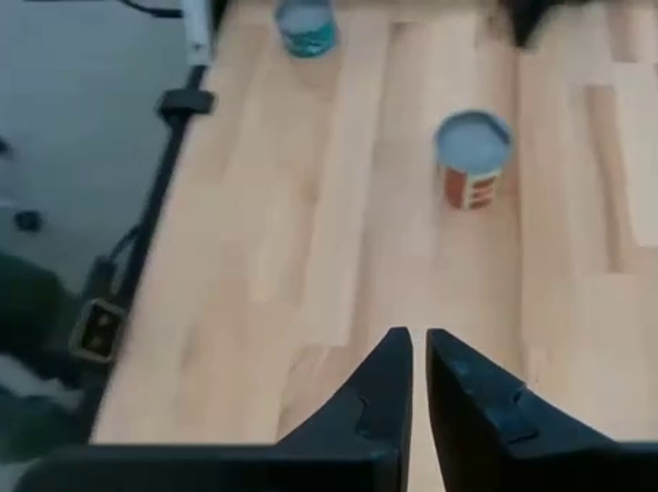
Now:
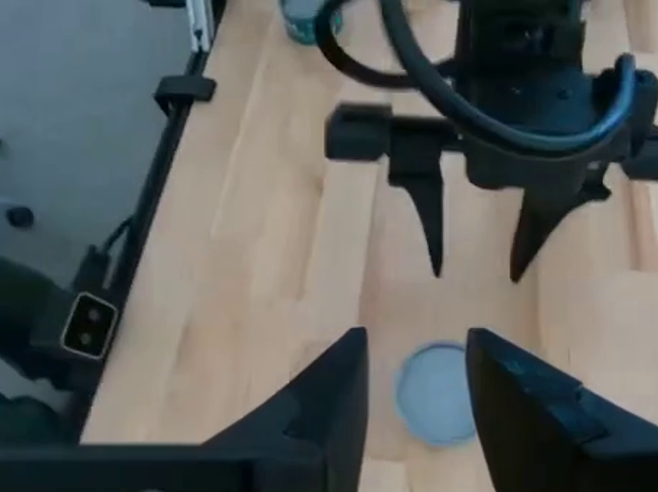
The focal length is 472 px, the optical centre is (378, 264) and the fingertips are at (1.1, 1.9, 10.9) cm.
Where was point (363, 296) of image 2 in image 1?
[356, 300]
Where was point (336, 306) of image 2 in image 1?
[330, 309]
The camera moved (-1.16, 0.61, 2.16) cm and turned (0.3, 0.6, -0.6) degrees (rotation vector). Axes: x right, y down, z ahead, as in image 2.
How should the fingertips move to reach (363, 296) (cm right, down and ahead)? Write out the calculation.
Same point in image 1: (356, 300)
Lens distortion: small, but the point shifts too little to triangulate reliably
Depth: about 37.6 cm
Right of the camera = (x - centre x) * depth / focal length = (363 - 378) * 37.6 / 472 = -1.2 cm
Down from the camera = (y - centre y) * depth / focal length = (296 - 264) * 37.6 / 472 = 2.5 cm
From the fingertips = (right, down, depth) - fingertips = (-1.2, 2.5, 37.6) - (1.1, 1.9, 10.9) = (-2.3, 0.6, 26.7) cm
Between the fingers? no
